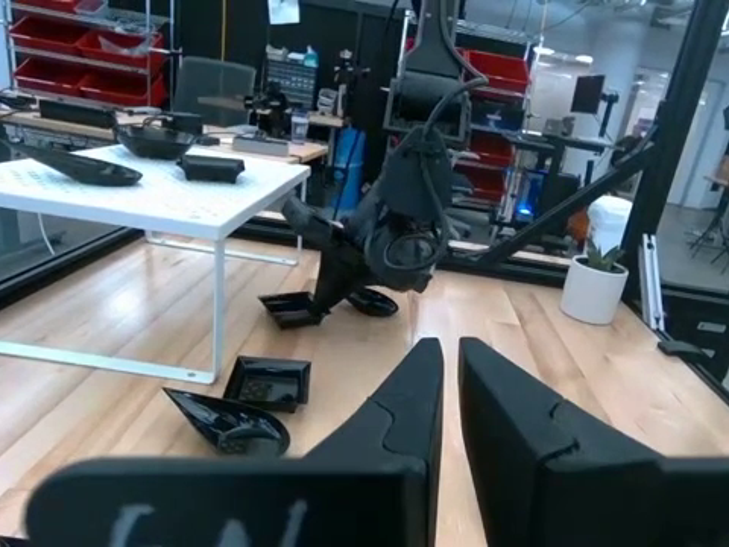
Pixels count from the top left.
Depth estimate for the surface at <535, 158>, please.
roughly 3233 mm
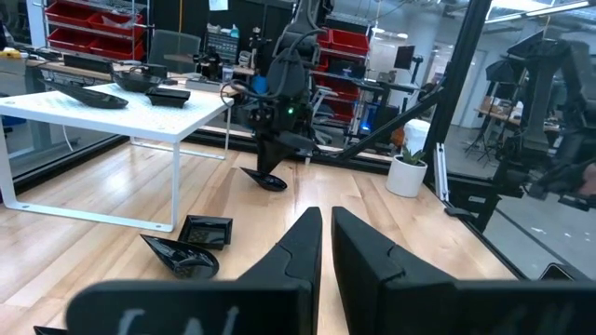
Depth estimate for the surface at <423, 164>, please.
roughly 684 mm
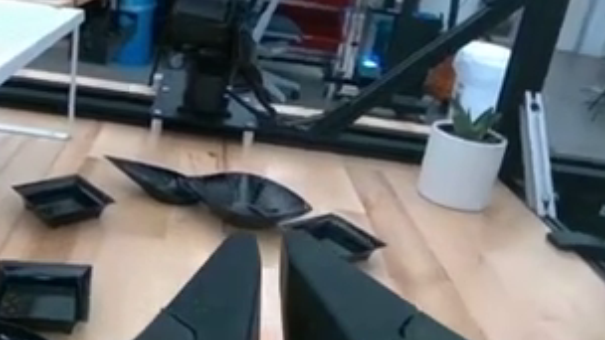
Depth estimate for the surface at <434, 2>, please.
roughly 3441 mm
